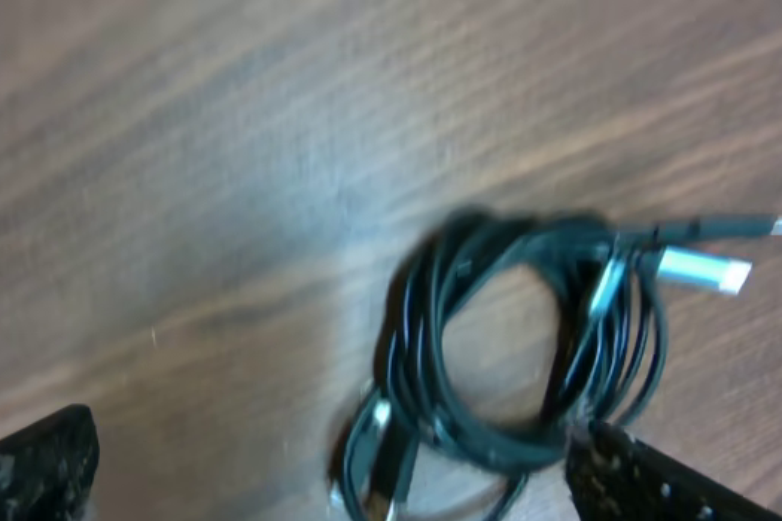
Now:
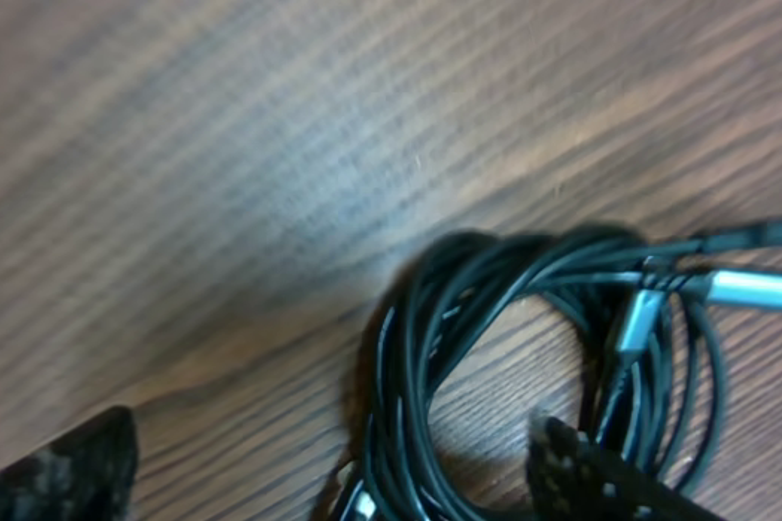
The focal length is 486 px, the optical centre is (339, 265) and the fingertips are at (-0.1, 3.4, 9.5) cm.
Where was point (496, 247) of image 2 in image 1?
[499, 222]
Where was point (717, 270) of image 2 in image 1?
[665, 246]
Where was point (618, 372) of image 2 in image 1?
[587, 328]
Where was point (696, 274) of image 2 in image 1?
[650, 251]
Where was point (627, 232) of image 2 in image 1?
[602, 220]
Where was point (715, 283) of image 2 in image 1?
[664, 259]
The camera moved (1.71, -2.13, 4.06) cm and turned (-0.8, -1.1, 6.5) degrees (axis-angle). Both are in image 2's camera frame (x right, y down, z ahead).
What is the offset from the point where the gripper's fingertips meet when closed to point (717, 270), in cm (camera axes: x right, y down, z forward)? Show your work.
Same point in image 1: (665, 246)
Lens distortion: small
Without the rotation = (665, 246) rotated by (0.8, 1.1, -6.5) degrees = (674, 201)
Disparity in y = 201 - 270 = -69 px
Pixels from centre = 201 - 265 = -64 px
Depth = (focal length × move down - pixels from centre × move ahead) / disparity = (486 × (-2.13) - (-64) × 4.06) / (-69) = (-1035.18 - (-259.84)) / (-69) = -775.34 / (-69) = 11.2 cm
Right of the camera = (x - centre x) × depth / focal length = (717 - 339) × 11.2 / 486 = 8.7 cm
Down from the camera = (y - centre y) × depth / focal length = (270 - 265) × 11.2 / 486 = 0.1 cm
From the fingertips = (right, down, depth) - fingertips = (8.7, 0.1, 11.2) - (-0.1, 3.4, 9.5) = (8.8, -3.3, 1.7) cm
Would closing now pinch that exact spot? no
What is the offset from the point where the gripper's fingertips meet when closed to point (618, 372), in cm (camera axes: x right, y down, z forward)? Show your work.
Same point in image 1: (587, 328)
Lens distortion: small
Without the rotation = (587, 328) rotated by (0.8, 1.1, -6.5) degrees = (604, 292)
Disparity in y = 292 - 372 = -80 px
Pixels from centre = 292 - 265 = 27 px
Depth = (focal length × move down - pixels from centre × move ahead) / disparity = (486 × (-2.13) - 27 × 4.06) / (-80) = (-1035.18 - 109.62) / (-80) = -1144.8 / (-80) = 14.3 cm
Right of the camera = (x - centre x) × depth / focal length = (618 - 339) × 14.3 / 486 = 8.2 cm
Down from the camera = (y - centre y) × depth / focal length = (372 - 265) × 14.3 / 486 = 3.1 cm
From the fingertips = (right, down, depth) - fingertips = (8.2, 3.1, 14.3) - (-0.1, 3.4, 9.5) = (8.3, -0.3, 4.8) cm
Would closing now pinch that exact spot? no
